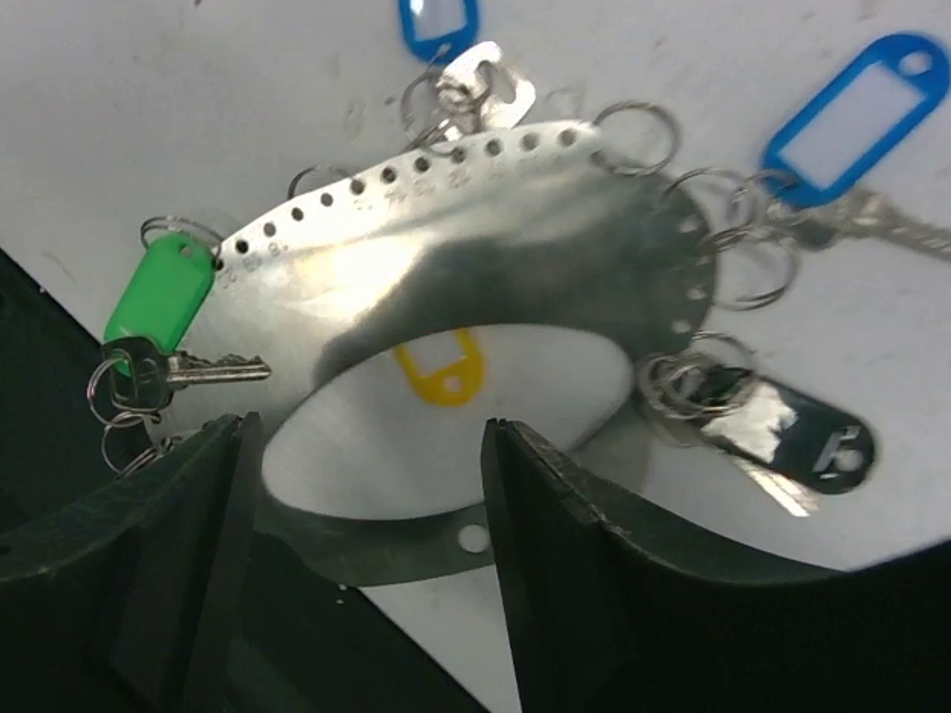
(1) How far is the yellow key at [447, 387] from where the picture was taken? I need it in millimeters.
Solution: 193 millimeters.
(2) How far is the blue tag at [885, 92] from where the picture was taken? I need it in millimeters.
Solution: 162 millimeters.
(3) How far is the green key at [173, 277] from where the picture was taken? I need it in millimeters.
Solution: 198 millimeters.
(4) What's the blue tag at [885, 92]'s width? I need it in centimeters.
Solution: 2.2 centimeters.
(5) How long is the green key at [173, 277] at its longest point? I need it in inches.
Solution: 1.3 inches.
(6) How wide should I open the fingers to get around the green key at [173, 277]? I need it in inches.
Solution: 0.9 inches.
